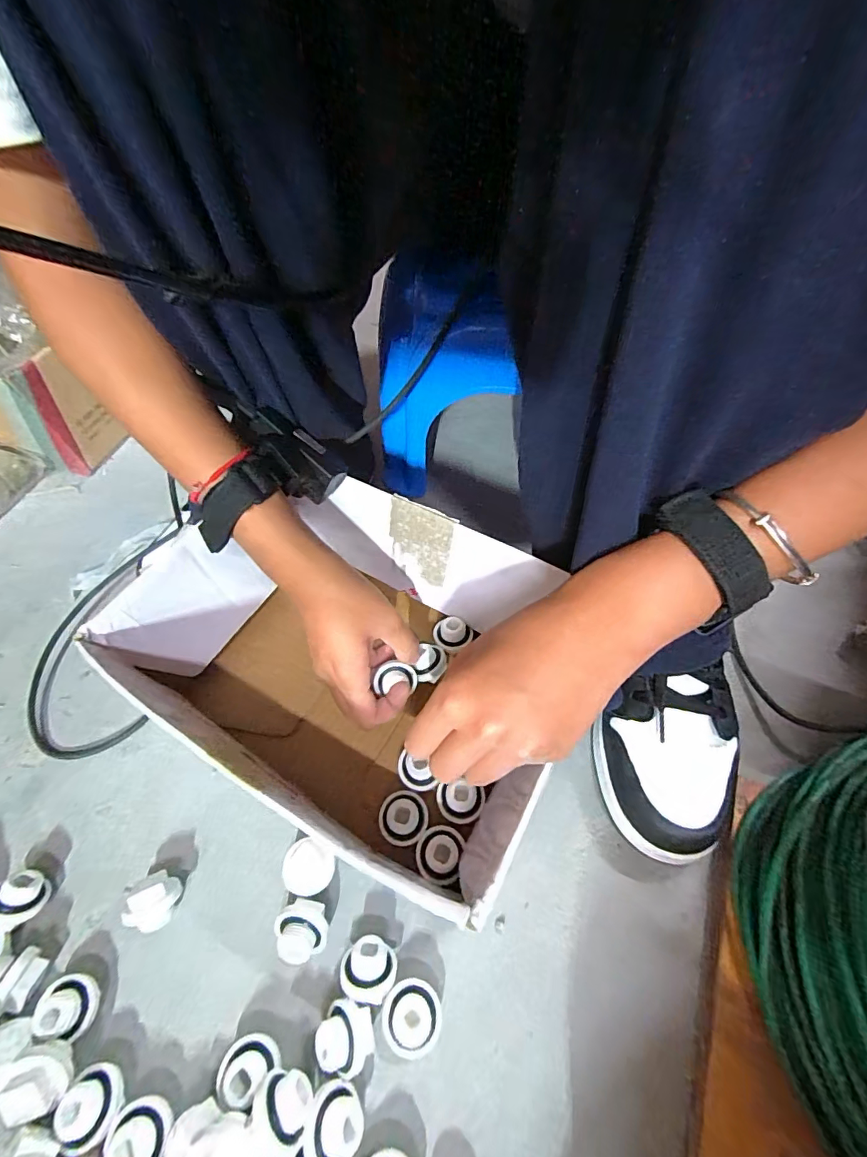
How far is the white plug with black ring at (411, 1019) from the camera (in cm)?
26.8
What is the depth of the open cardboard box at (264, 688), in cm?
33.5
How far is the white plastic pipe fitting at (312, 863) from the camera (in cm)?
30.8
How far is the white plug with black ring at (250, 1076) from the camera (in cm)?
25.4
